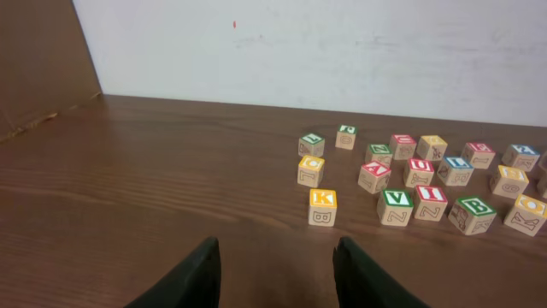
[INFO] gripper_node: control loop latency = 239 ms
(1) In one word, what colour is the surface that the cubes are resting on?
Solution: Brown
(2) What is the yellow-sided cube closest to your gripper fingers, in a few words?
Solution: A toy letter block
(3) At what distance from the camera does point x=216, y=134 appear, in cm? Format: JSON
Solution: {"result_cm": 51.1}
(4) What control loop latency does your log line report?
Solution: 239 ms
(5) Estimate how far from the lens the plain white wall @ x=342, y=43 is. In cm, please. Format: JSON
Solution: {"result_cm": 53.6}
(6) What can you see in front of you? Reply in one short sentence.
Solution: I see many small lettered blocks on a brown surface, with a white wall behind and my dark gripper fingers in front.
